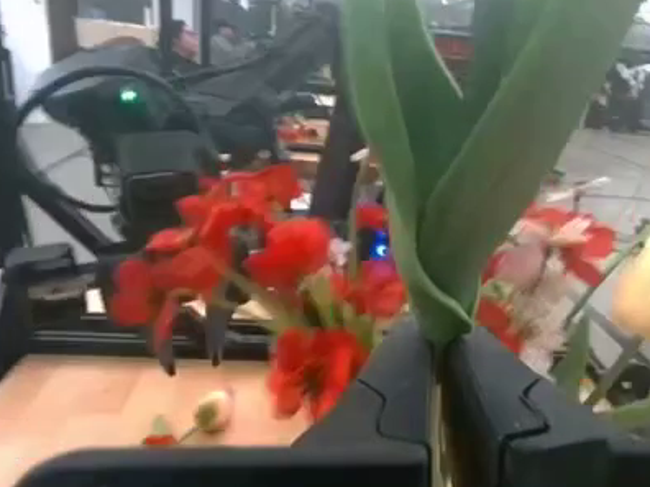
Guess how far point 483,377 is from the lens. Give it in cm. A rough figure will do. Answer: about 7 centimetres
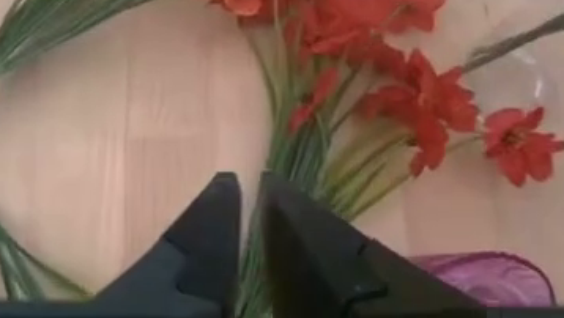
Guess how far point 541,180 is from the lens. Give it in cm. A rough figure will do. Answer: about 28 centimetres
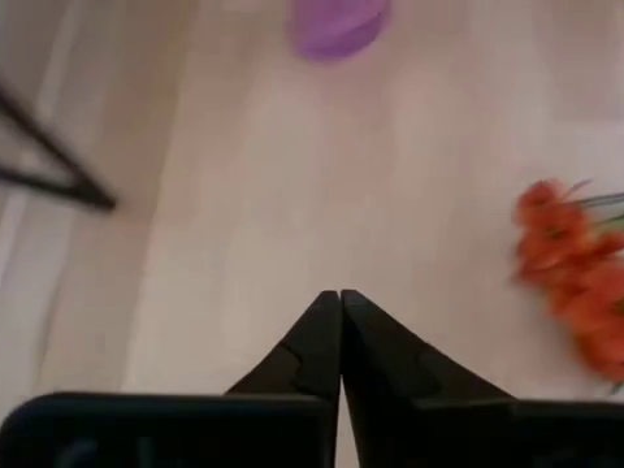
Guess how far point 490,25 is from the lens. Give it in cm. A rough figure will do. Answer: about 29 centimetres
